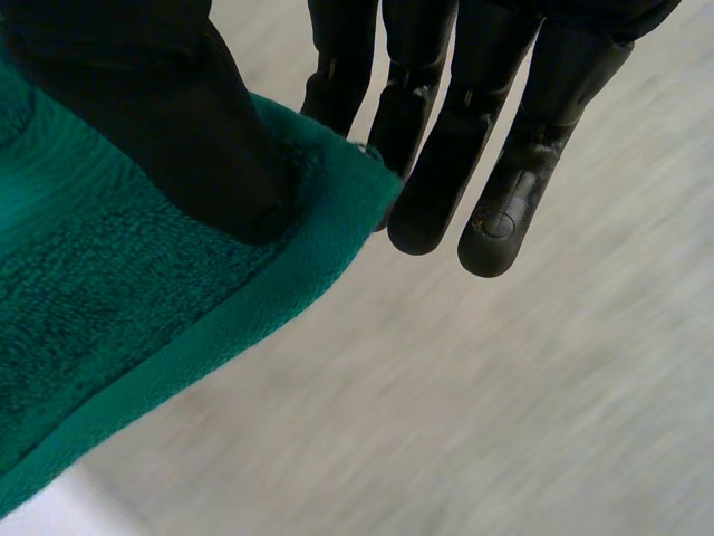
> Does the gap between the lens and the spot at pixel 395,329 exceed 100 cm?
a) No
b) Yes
a
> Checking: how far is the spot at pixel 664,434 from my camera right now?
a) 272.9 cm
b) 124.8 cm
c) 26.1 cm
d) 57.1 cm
d
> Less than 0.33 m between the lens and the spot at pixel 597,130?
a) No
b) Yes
a
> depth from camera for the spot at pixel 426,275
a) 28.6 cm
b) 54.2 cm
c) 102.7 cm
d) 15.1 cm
b
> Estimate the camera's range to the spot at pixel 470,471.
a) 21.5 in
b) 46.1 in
a
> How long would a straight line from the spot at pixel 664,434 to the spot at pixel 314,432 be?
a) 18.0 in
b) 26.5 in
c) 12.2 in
a
